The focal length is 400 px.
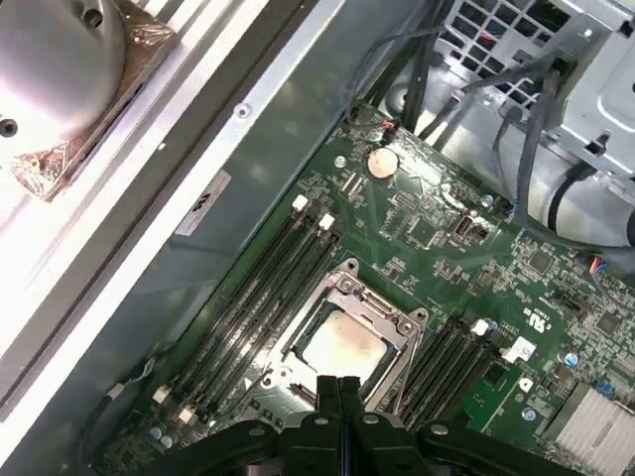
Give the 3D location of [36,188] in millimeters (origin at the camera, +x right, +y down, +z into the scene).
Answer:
(-203, -39, 284)

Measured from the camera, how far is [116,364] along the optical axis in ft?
0.625

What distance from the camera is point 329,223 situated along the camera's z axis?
244mm

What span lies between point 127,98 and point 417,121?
0.214m

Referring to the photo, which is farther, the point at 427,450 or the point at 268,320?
the point at 268,320

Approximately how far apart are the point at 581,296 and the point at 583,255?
0.088ft

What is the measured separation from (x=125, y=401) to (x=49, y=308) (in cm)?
15.4

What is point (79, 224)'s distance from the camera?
29.1 cm

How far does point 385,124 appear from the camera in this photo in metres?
0.245

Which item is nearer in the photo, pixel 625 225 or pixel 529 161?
pixel 529 161

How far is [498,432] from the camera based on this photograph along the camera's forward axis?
0.251 metres

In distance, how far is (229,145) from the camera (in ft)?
0.376

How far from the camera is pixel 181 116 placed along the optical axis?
114 millimetres

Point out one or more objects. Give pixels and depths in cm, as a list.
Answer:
- motherboard (436,228): 26.0 cm

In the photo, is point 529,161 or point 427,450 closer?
point 427,450

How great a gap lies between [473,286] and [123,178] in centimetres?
26.1

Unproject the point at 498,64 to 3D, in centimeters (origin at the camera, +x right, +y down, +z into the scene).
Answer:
(11.8, -11.4, 25.0)

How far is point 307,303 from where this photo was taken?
257 millimetres
